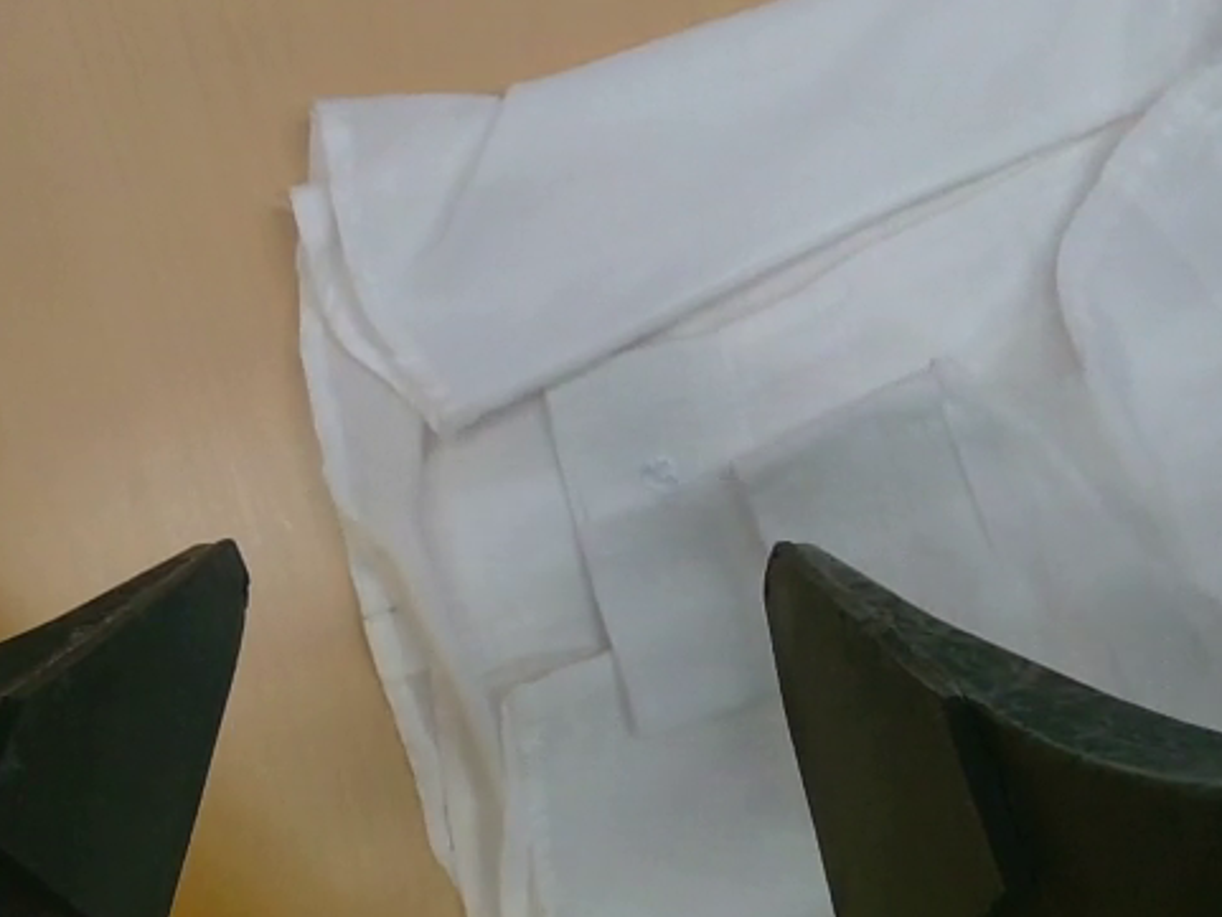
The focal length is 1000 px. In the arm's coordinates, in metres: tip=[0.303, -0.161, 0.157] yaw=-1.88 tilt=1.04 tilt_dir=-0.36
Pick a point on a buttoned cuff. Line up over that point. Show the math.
Buttoned cuff: at (661, 501)
Where the gripper would land: (481, 582)
Offset right in the image ≈ 0.053 m
Offset up in the image ≈ 0.023 m
Image right, in the arm's axes = (cos(yaw), sin(yaw)) = (cos(-1.88), sin(-1.88)) = (-0.304, -0.953)
Image up, in the arm's axes = (-sin(yaw), cos(yaw)) = (0.953, -0.304)
Move = offset right · image right + offset up · image up = 0.053 · (-0.304, -0.953) + 0.023 · (0.953, -0.304) = (0.006, -0.058) m
Target = tip + move = (0.303, -0.161) + (0.006, -0.058) = (0.309, -0.219) m
Length of the move = √(0.006² + (-0.058)²) = 0.058 m
Lined up before the move (within 0.02 m)? 0.058 ≥ 0.02, so no
